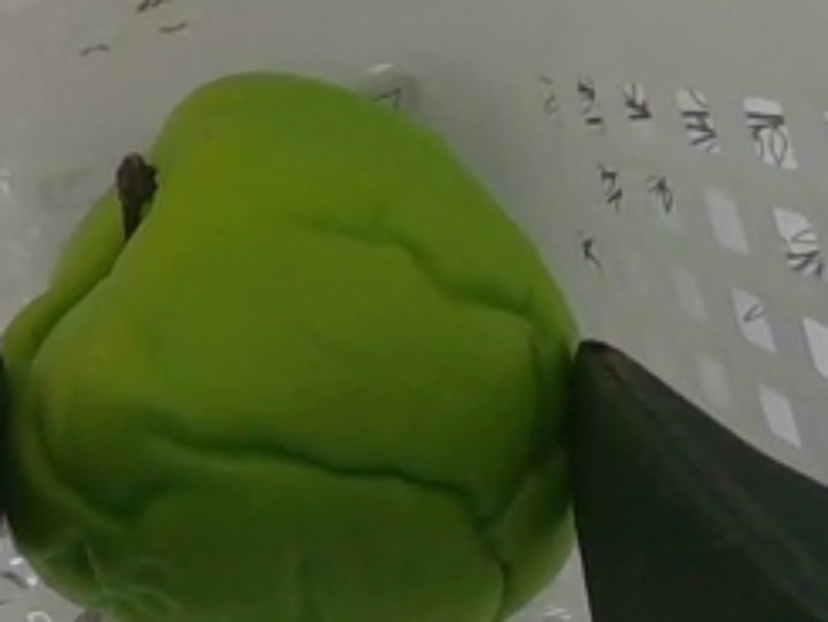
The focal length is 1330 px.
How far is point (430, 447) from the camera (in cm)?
12.5
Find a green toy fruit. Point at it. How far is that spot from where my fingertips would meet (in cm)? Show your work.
Where the fingertips would meet: pixel (289, 382), depth ≈ 14.9 cm
Green toy fruit: pixel (288, 363), depth ≈ 12.2 cm
Ahead = object depth - fingertip depth = 12.2 - 14.9 = -2.7 cm
Right of the fingertips ≈ 0.0 cm
Down from the fingertips ≈ -0.5 cm
Total distance = sqrt(ahead^2 + right^2 + down^2) = sqrt((-2.7)^2 + 0.0^2 + (-0.5)^2) = 2.7 cm
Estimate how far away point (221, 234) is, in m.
0.125
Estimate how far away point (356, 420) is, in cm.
12.3
